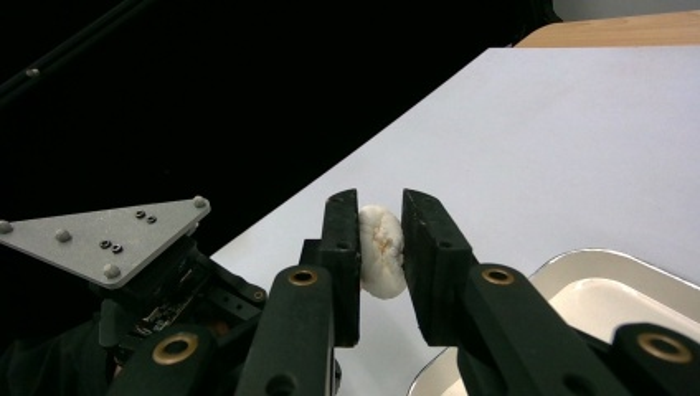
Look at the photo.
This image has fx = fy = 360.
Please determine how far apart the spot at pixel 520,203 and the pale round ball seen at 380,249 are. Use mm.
223
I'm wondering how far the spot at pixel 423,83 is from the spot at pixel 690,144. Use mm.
1002
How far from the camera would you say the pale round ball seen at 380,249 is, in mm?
92
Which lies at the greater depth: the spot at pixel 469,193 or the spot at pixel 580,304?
spot at pixel 469,193
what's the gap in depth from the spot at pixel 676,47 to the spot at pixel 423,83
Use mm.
864
